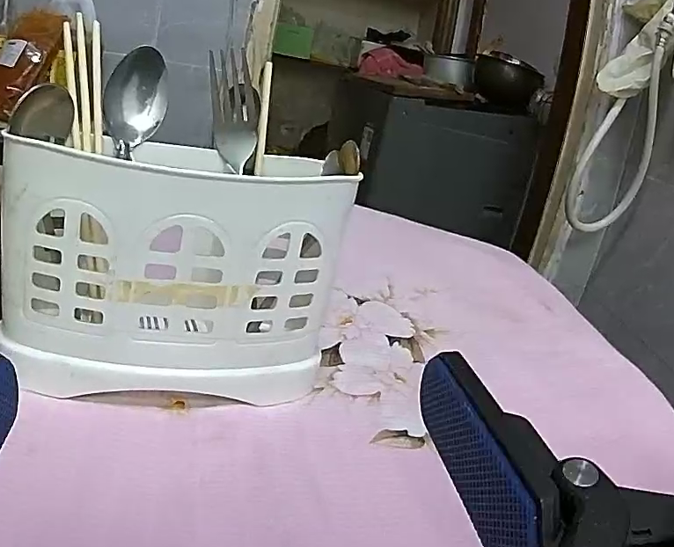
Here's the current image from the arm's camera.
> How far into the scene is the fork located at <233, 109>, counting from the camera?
It's 29.3 centimeters away.
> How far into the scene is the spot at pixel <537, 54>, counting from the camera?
It's 149.6 centimeters away.
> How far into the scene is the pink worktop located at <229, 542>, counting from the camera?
It's 19.9 centimeters away.
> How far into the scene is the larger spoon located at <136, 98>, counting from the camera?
It's 26.8 centimeters away.
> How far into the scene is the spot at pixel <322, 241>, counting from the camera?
It's 27.6 centimeters away.
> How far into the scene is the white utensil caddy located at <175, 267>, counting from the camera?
It's 24.1 centimeters away.
